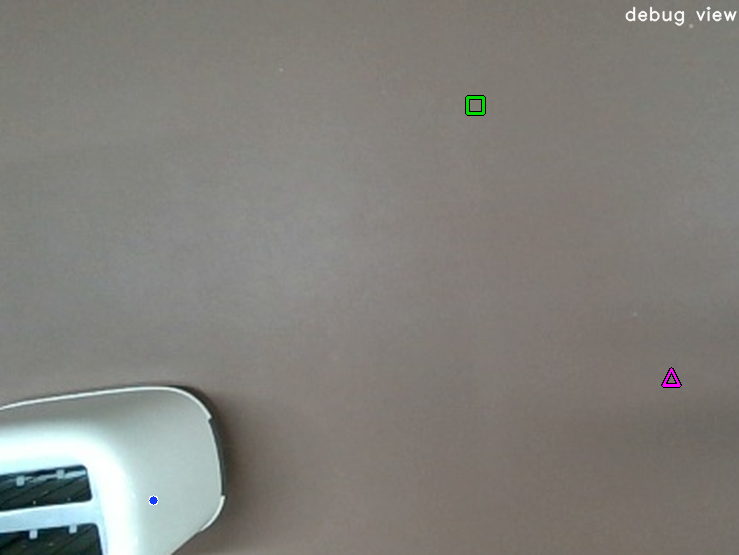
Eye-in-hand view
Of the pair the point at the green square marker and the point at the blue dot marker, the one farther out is the point at the green square marker.
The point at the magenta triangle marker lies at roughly 59 cm from the camera.
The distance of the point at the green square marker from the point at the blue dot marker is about 40 cm.
